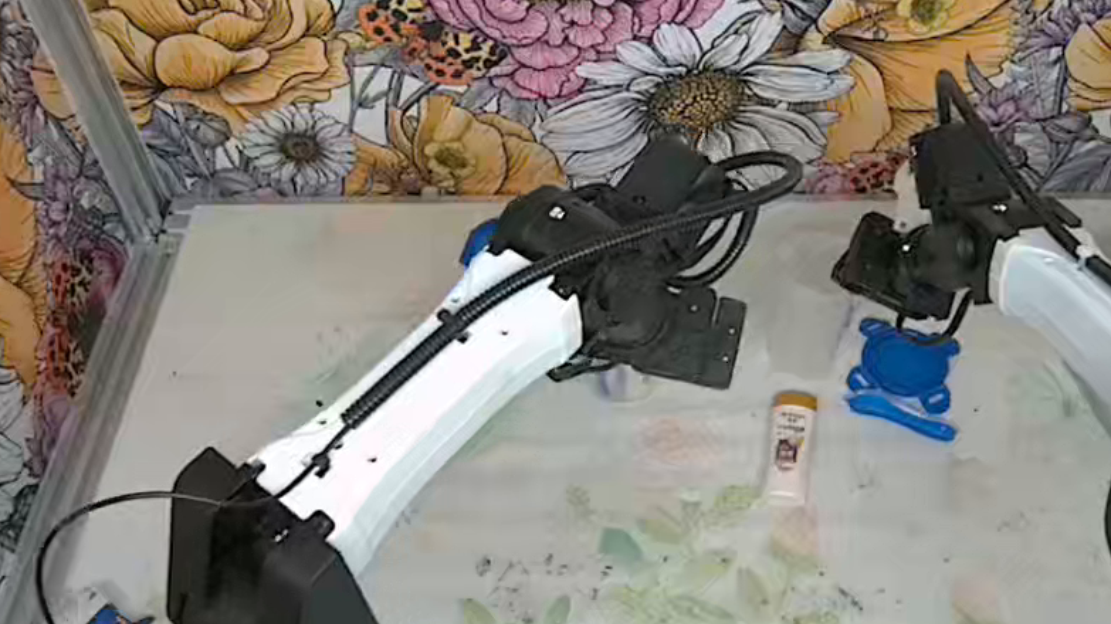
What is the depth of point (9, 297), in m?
1.003
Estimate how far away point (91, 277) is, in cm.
115.8
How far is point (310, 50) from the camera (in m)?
1.116
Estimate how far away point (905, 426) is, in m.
1.044
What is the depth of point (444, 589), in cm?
94.4
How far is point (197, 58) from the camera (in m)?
1.125
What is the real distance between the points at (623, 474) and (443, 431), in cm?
49.9
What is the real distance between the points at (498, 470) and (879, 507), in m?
0.355
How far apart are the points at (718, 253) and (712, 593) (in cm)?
36.8
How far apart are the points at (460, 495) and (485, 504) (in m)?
0.025
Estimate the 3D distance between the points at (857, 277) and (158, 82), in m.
0.763
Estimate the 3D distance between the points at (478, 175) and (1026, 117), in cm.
62.1
